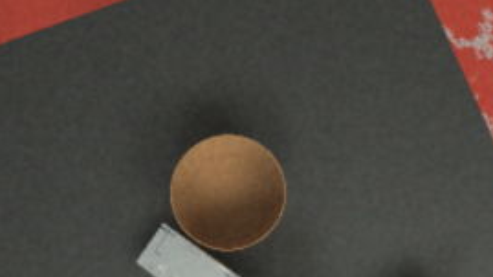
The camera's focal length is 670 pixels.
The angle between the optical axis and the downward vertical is 10 deg.
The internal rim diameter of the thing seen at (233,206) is 14.5cm.
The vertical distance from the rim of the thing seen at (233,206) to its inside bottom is 7.8cm.
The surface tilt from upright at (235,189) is 90 deg.
